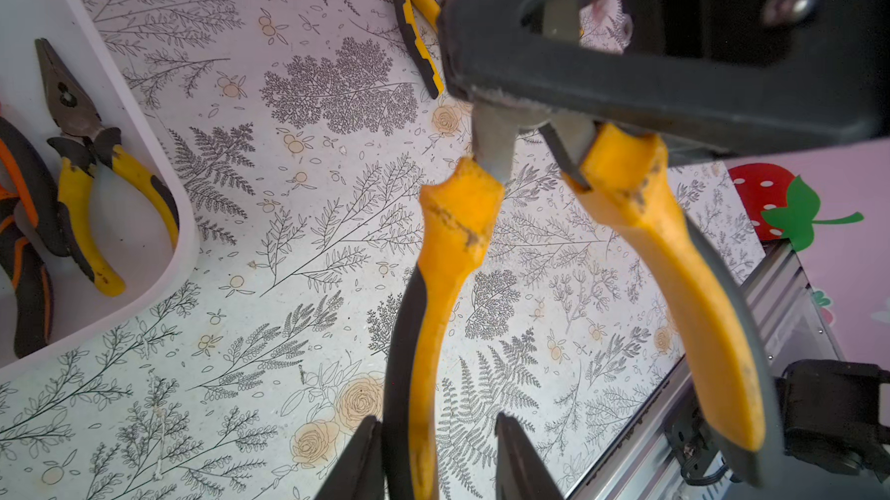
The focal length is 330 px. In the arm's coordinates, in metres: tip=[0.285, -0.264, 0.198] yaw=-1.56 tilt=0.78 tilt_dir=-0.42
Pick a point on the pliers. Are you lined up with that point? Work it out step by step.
Pliers: at (460, 240)
Spot straight below the gripper: (362, 360)
Gap right in the picture ≈ -0.011 m, after correcting for the viewing angle (in raw pixels, the point is right of the landing spot)
Gap up in the picture ≈ 0.044 m
Picture right, in the arm's axes = (cos(yaw), sin(yaw)) = (cos(-1.56), sin(-1.56)) = (0.011, -1.000)
Picture up, in the arm's axes = (-sin(yaw), cos(yaw)) = (1.000, 0.011)
Move = gap right * picture right + gap up * picture up = -0.011 * (0.011, -1.000) + 0.044 * (1.000, 0.011) = (0.044, 0.011) m
Target = tip + move = (0.285, -0.264) + (0.044, 0.011) = (0.329, -0.253) m
Length of the move = sqrt(0.044^2 + 0.011^2) = 0.045 m
Lined up (within 0.02 m)? 0.045 >= 0.02, so no
